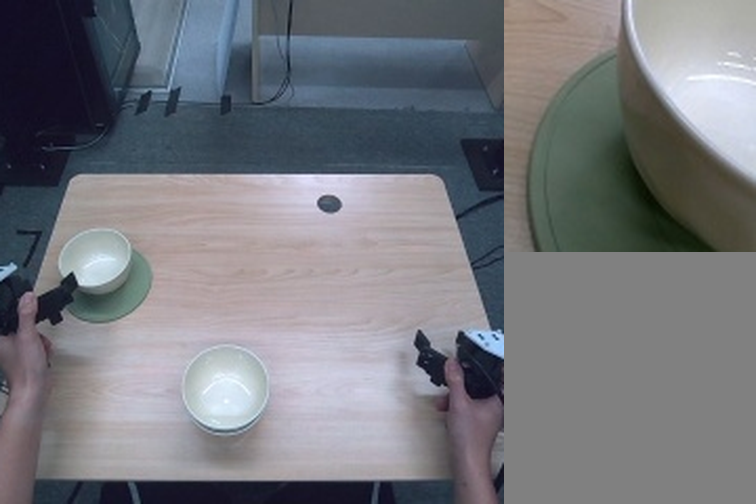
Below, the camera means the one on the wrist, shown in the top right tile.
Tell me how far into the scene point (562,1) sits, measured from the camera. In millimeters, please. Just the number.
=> 241
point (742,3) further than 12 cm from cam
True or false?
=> True.
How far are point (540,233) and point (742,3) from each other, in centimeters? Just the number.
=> 11.0
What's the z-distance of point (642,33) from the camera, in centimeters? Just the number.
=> 17.5
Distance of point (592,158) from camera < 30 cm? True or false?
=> True.
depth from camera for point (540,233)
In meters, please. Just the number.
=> 0.167
